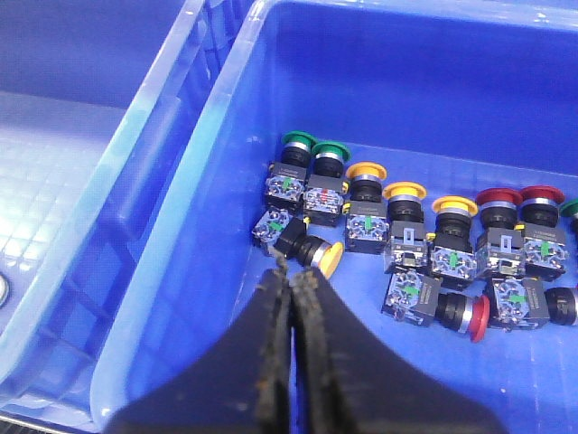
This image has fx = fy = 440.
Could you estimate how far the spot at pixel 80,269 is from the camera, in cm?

Depth: 24.4 centimetres.

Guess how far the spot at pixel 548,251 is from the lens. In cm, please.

I'd estimate 37.0 centimetres.

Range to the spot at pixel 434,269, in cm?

Somewhere near 36.4 centimetres.

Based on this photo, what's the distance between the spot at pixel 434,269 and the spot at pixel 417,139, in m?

Just about 0.139 metres.

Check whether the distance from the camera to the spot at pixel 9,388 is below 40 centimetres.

yes

